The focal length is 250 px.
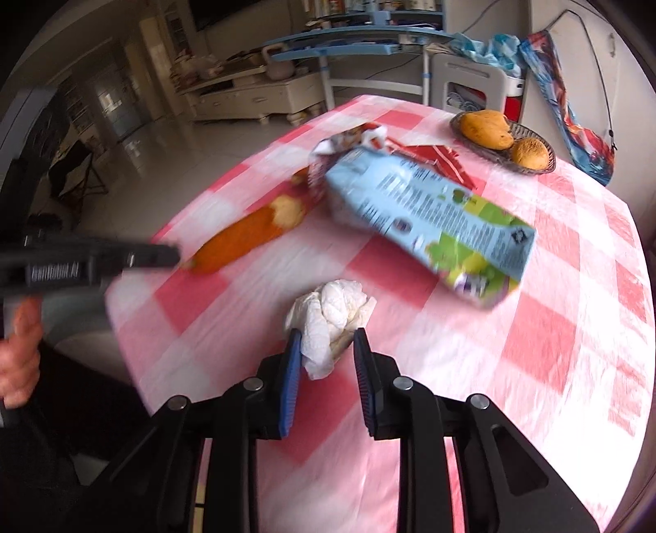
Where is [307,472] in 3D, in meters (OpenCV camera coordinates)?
(-0.010, 0.098, 0.097)

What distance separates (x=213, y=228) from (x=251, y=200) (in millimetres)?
45

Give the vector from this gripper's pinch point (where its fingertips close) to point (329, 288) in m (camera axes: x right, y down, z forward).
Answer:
(0.000, -0.030, 0.001)

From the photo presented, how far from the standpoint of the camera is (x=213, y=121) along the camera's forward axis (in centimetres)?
184.7

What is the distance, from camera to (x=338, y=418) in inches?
4.47

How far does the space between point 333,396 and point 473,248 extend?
10.8 centimetres

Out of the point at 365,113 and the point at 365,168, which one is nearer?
the point at 365,168

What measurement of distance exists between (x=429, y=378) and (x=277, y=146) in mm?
294

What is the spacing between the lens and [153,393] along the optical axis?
126 mm

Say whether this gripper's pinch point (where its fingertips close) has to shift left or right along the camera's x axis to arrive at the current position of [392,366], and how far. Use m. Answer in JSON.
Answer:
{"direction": "right", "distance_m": 0.023}

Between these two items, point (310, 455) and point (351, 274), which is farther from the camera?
point (351, 274)

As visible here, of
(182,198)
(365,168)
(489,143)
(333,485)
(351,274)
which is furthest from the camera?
(182,198)

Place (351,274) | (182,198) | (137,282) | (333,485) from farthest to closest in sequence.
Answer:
(182,198) > (137,282) > (351,274) > (333,485)

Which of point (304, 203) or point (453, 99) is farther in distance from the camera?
point (453, 99)

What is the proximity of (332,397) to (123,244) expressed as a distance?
0.486 feet

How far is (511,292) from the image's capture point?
10.1 cm

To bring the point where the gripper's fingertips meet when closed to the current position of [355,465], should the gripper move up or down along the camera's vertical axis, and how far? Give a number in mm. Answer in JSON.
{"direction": "down", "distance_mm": 56}

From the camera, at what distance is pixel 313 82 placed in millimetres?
1176

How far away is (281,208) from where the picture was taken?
174mm

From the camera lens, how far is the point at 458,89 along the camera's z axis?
757 mm

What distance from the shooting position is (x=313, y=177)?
164 mm

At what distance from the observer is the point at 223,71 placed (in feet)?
4.547

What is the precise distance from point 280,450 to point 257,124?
189.5 cm

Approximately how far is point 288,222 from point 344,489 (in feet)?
0.564

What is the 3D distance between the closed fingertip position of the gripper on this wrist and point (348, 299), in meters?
0.026

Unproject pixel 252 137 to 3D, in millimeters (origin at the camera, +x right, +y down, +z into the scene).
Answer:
(-477, -876, 1375)

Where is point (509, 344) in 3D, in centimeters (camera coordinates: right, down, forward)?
(10.8, 4.1, 11.8)
